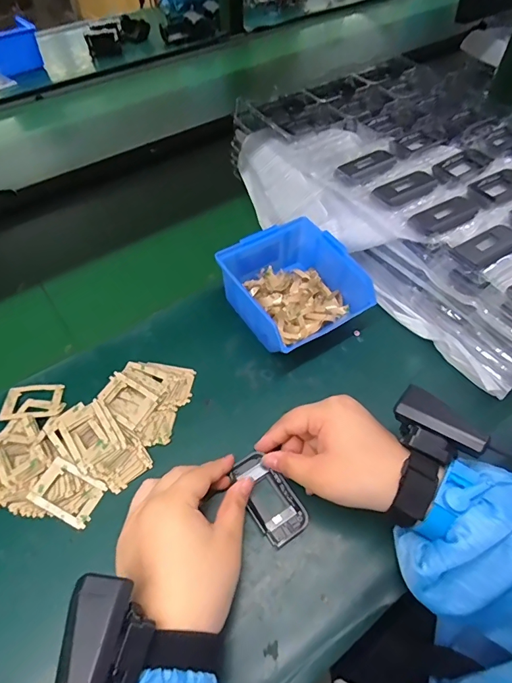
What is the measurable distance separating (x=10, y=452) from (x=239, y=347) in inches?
9.26

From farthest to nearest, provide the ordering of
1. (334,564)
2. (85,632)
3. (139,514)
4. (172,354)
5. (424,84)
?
1. (424,84)
2. (172,354)
3. (334,564)
4. (139,514)
5. (85,632)

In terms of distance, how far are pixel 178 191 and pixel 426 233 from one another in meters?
0.458

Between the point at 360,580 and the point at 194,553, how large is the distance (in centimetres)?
14.3

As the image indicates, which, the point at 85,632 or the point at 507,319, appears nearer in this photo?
the point at 85,632

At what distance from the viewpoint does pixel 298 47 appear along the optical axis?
1.049 metres

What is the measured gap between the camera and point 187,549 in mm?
275

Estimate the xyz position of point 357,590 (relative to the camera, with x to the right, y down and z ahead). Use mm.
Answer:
(79, 194, 326)

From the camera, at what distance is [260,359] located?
0.447 m

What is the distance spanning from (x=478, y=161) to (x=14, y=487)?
602 mm

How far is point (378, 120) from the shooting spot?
57.4 cm

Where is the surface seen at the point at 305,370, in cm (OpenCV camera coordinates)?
(5.2, 3.1, 44.1)

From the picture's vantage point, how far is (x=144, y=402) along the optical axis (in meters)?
0.405

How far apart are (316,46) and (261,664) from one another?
4.146ft

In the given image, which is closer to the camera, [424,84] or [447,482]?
[447,482]

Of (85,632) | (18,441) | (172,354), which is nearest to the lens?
(85,632)

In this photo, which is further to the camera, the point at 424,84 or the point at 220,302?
the point at 424,84

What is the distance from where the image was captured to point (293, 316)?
44.1 centimetres

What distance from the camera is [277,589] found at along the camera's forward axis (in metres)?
0.324

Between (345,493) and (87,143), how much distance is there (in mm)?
1069

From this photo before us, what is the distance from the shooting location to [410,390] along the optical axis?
33.6 centimetres

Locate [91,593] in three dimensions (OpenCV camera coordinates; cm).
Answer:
(-9.7, 14.8, 24.8)

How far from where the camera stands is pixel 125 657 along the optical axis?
0.770 feet
